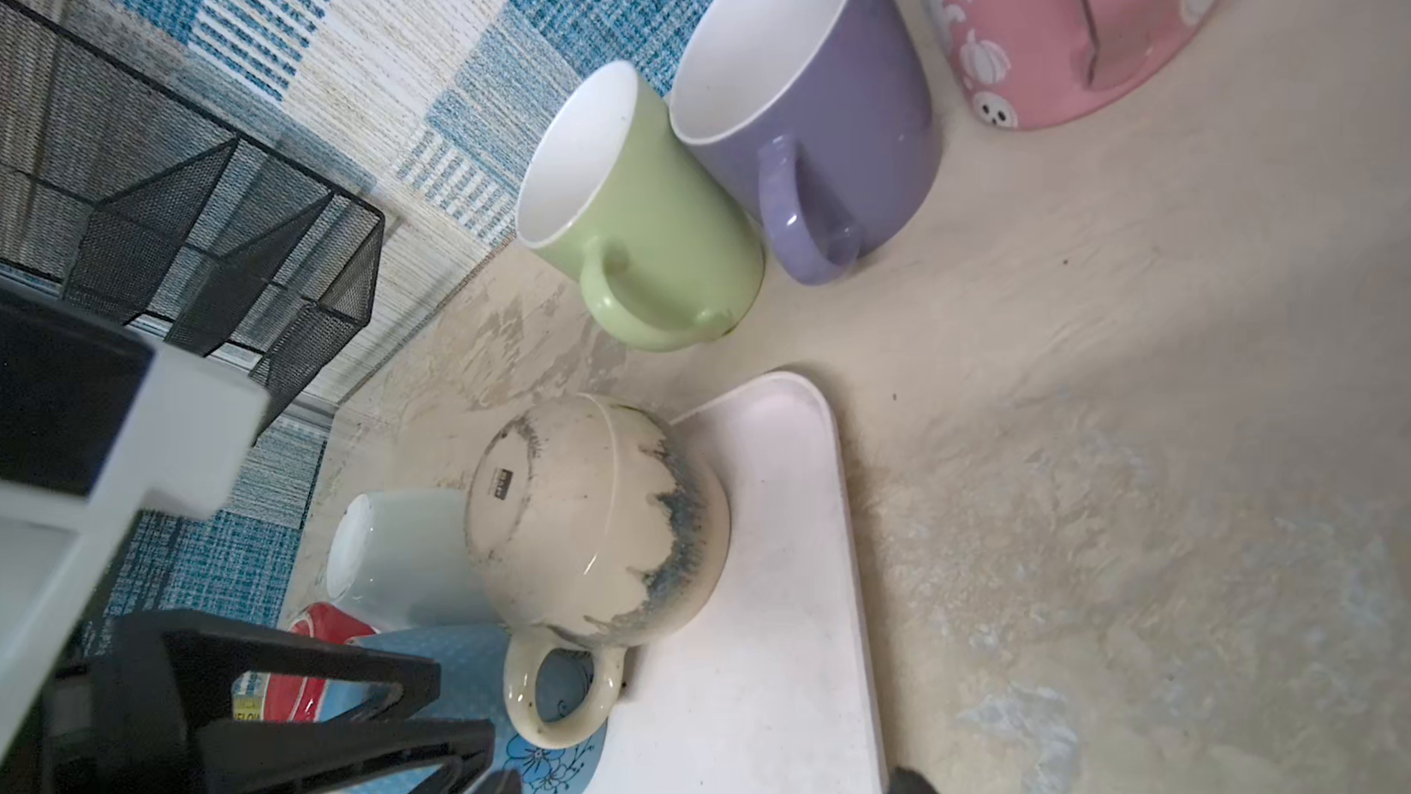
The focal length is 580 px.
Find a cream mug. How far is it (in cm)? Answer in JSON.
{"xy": [596, 505], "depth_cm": 20.9}
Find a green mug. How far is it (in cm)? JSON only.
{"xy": [624, 213], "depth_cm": 23.6}
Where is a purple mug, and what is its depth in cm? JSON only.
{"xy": [801, 113], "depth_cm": 19.5}
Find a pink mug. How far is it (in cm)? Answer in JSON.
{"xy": [1052, 42], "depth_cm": 18.3}
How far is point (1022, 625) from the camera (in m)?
0.178
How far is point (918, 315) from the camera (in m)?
0.234
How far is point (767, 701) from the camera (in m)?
0.226
